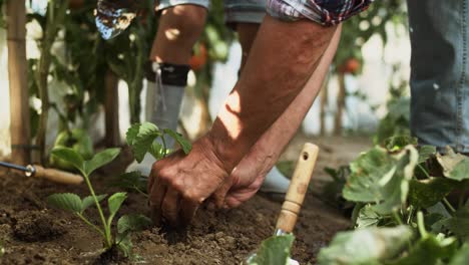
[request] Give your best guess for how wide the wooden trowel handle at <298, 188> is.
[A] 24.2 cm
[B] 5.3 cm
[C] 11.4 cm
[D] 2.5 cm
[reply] D
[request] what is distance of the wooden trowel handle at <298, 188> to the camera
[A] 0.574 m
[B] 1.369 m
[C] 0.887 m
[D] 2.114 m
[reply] B
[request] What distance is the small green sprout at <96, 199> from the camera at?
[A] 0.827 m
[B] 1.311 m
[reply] B
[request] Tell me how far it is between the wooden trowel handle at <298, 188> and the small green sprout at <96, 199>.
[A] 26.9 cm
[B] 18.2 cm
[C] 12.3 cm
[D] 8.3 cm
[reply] A
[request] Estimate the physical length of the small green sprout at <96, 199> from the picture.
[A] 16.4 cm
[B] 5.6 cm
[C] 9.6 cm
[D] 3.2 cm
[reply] A
